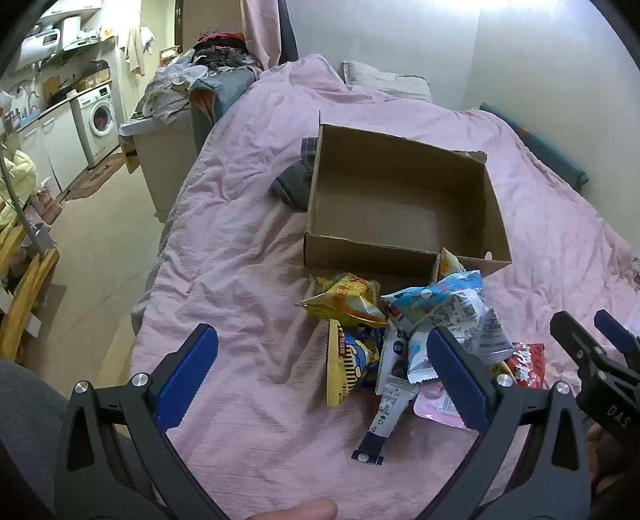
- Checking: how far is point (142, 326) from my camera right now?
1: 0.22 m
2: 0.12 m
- 1
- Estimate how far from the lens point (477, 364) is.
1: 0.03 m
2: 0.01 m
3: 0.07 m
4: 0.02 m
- 3
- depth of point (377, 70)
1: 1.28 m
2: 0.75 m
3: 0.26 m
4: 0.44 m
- 1
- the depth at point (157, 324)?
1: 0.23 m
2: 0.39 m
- 1
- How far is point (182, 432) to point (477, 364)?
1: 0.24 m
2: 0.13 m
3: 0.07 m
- 1
